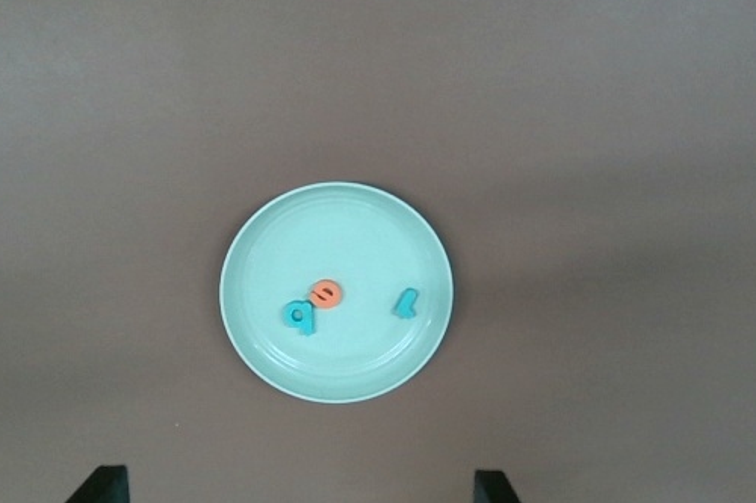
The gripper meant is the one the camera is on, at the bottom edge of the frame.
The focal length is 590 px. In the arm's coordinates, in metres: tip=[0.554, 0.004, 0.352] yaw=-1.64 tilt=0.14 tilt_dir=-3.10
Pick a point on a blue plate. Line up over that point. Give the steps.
Blue plate: at (347, 233)
Where the gripper would land: (321, 236)
Gap right in the image ≈ 0.022 m
Gap up in the image ≈ 0.003 m
Image right, in the arm's axes = (cos(yaw), sin(yaw)) = (cos(-1.64), sin(-1.64)) = (-0.069, -0.998)
Image up, in the arm's axes = (-sin(yaw), cos(yaw)) = (0.998, -0.069)
Move = gap right · image right + gap up · image up = 0.022 · (-0.069, -0.998) + 0.003 · (0.998, -0.069) = (0.001, -0.022) m
Target = tip + move = (0.554, 0.004) + (0.001, -0.022) = (0.555, -0.018) m
Length of the move = √(0.001² + (-0.022)²) = 0.022 m
Already lined up (within 0.02 m)? 0.022 ≥ 0.02, so no
